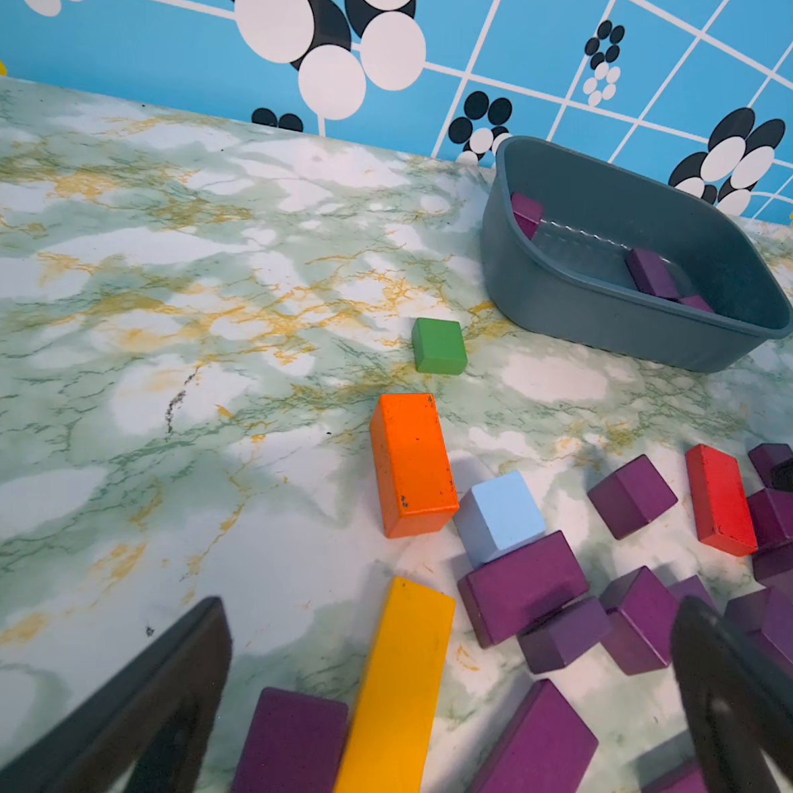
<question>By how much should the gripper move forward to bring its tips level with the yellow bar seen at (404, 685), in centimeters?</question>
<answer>About 4.1 centimeters</answer>
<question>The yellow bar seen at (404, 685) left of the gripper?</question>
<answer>Yep</answer>
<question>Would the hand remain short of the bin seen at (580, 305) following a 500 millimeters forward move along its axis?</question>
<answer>Nope</answer>
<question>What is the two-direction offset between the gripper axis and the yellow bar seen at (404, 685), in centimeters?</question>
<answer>Left: 1.4 centimeters / down: 9.4 centimeters</answer>
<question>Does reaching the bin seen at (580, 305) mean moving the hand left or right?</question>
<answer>Right</answer>
